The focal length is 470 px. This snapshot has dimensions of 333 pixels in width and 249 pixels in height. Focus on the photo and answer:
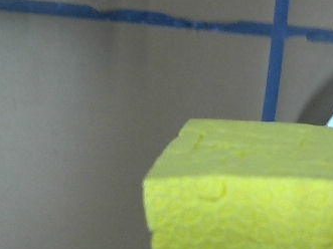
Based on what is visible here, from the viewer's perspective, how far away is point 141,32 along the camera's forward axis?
0.335m

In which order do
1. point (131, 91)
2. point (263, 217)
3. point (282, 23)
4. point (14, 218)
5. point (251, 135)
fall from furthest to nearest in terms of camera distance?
point (14, 218)
point (131, 91)
point (282, 23)
point (251, 135)
point (263, 217)

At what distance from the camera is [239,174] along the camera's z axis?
11.4 cm

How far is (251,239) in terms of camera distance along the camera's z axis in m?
0.115

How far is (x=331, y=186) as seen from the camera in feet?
0.357

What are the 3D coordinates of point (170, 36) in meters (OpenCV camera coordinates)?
(0.003, -0.063, 0.333)

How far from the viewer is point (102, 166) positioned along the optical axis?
1.209ft

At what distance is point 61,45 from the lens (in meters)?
0.347

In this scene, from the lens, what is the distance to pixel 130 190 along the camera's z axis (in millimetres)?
370

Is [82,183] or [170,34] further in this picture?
[82,183]

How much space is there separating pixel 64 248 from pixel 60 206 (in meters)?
0.036

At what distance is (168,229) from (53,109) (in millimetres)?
260

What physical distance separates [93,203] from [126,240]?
0.129 feet

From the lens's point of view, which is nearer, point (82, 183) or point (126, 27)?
point (126, 27)

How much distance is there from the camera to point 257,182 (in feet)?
0.367

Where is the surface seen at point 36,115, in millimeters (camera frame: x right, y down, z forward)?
(-96, -7, 365)
